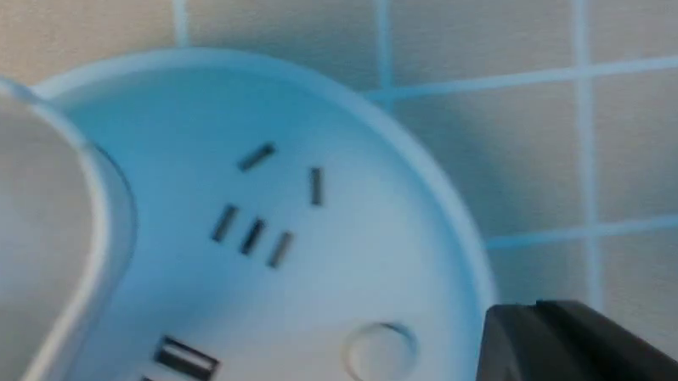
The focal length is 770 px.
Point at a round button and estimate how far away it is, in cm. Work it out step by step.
Location: (379, 355)
Edges: (343, 355), (416, 355)
Size in pixels = 416 - 343 = 73 px
Actual size ≈ 1.5 cm
Depth = focal length × actual size / size in pixels = 770 × 1.5 / 73 = 15.8 cm
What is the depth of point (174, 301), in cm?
14.9
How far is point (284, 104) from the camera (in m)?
0.150
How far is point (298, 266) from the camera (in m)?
0.150
